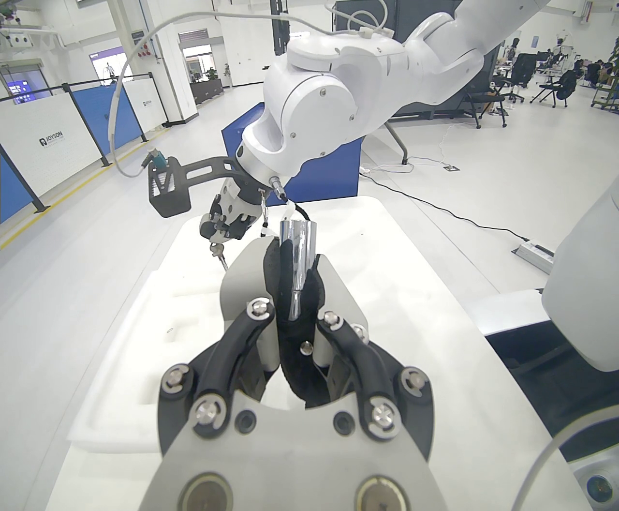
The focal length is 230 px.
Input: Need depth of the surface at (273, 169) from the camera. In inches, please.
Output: 10.4 in
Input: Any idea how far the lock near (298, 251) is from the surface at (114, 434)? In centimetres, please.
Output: 32.6 cm
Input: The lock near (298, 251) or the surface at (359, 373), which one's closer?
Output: the surface at (359, 373)
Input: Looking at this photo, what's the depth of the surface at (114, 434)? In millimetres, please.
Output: 252 mm
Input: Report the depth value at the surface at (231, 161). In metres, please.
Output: 0.268 m
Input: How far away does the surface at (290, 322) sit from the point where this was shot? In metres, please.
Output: 0.119 m
